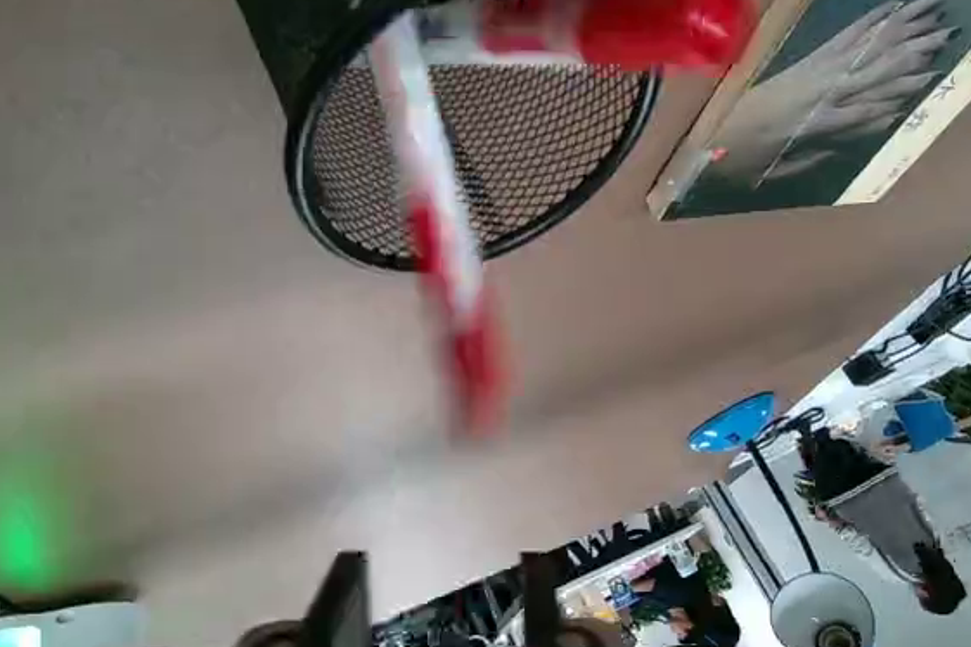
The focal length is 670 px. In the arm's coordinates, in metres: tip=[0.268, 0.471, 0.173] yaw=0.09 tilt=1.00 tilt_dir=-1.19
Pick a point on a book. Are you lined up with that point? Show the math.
Book: pixel (892, 21)
Where the gripper would land if lowered vertically: (263, 109)
Offset right in the picture: about 0.297 m
Offset up in the picture: about -0.042 m, ignoring height (the point only appears above the landing spot because of the viewpoint)
Picture right, in the arm's axes = (cos(yaw), sin(yaw)) = (cos(0.09), sin(0.09)) = (0.996, 0.090)
Picture up, in the arm's axes = (-sin(yaw), cos(yaw)) = (-0.090, 0.996)
Move = offset right * picture right + offset up * picture up = 0.297 * (0.996, 0.090) + (-0.042) * (-0.090, 0.996) = (0.300, -0.015) m
New position = tip + move = (0.268, 0.471) + (0.300, -0.015) = (0.568, 0.456) m
Distance to move = sqrt(0.300^2 + (-0.015)^2) = 0.300 m
Lined up (within 0.02 m)? 0.300 >= 0.02, so no
